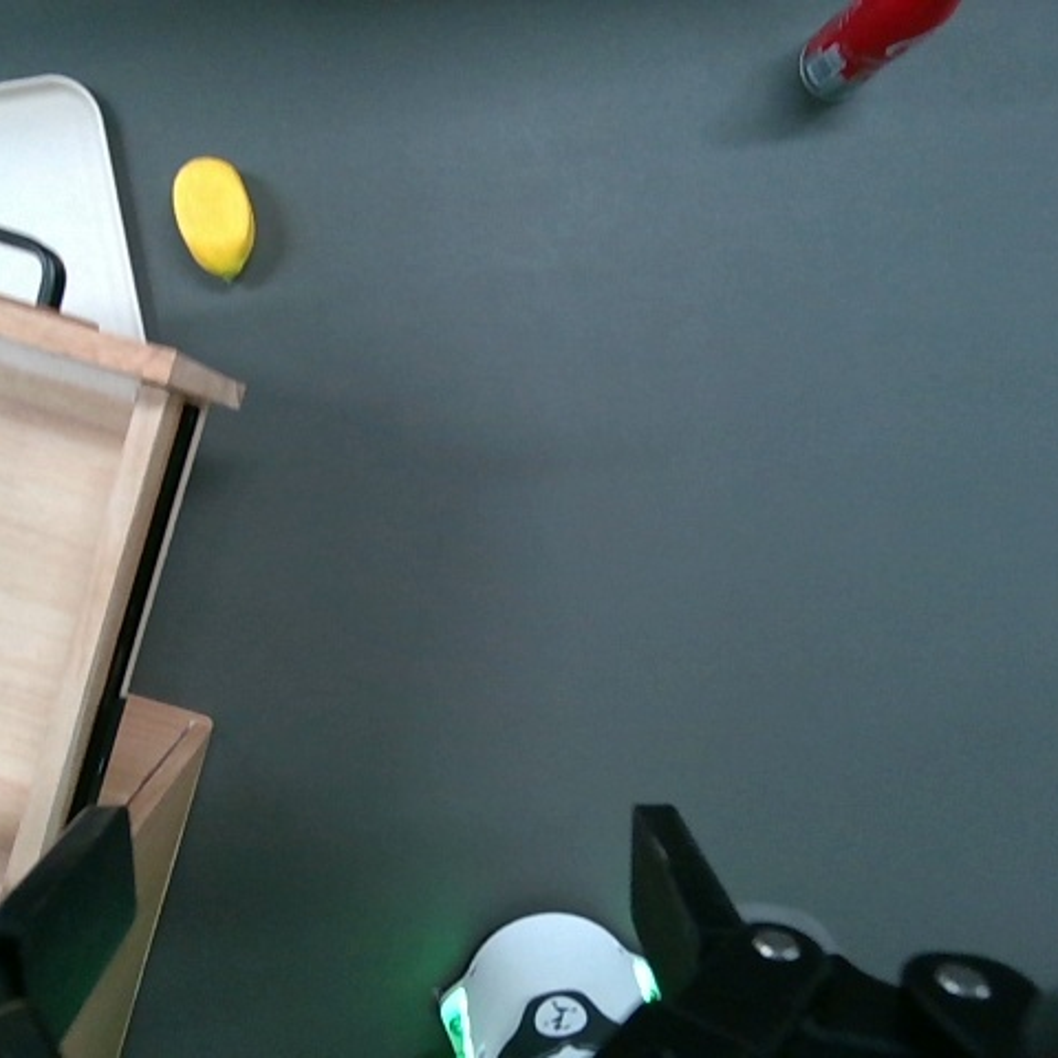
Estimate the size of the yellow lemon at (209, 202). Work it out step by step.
Real span ~ 8.5 cm
Opposite edges: (195, 158), (234, 275)
Span in the image = sqrt((234 - 195)**2 + (275 - 158)**2) = 123 px
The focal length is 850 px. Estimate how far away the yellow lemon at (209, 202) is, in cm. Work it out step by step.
Distance from the camera = focal length * real span / span in the image = 850 * 8.5 / 123 = 58.7 cm
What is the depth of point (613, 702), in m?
0.699
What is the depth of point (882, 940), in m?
0.733
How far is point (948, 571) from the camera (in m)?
0.694
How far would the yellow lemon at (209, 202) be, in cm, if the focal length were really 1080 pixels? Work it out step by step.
Distance from the camera = focal length * real span / span in the image = 1080 * 8.5 / 123 = 74.6 cm
